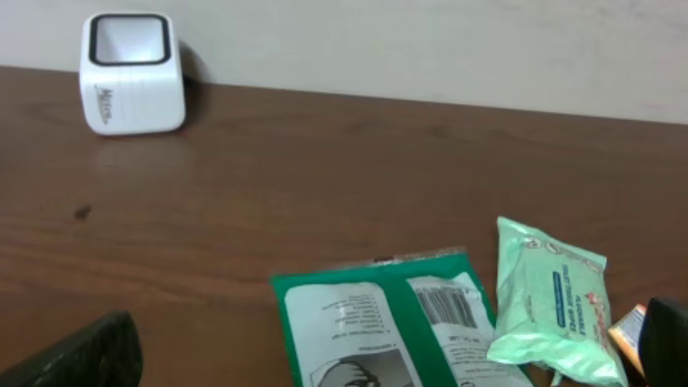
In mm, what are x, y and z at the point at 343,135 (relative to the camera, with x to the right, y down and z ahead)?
(0, -61, 527)

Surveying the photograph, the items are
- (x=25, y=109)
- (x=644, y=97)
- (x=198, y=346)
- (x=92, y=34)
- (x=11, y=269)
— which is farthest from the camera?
(x=644, y=97)

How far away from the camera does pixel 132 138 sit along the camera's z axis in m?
0.49

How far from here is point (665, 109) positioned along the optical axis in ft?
1.99

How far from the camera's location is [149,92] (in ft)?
1.56

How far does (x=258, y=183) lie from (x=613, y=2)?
0.45 m

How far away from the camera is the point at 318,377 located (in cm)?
25.8

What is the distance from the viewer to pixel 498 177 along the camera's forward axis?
0.48m

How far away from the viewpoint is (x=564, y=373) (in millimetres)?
266

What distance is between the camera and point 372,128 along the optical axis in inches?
21.49

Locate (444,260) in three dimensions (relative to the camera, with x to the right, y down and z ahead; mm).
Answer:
(71, 46, 346)

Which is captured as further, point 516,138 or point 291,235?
point 516,138

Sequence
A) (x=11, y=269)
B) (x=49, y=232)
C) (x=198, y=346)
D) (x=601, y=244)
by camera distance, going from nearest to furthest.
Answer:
1. (x=198, y=346)
2. (x=11, y=269)
3. (x=49, y=232)
4. (x=601, y=244)

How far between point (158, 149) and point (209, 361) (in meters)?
0.25

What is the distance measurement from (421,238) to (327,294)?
0.372 ft

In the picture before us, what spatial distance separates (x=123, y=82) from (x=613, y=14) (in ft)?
1.75

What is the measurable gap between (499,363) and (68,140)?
426 millimetres

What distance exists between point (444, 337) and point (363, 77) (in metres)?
0.40

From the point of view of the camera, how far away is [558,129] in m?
0.58

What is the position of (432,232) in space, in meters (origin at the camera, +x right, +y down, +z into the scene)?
(0.071, 0.031, 0.398)

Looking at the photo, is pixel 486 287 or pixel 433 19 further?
pixel 433 19

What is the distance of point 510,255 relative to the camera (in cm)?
33.5

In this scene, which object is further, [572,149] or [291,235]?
[572,149]
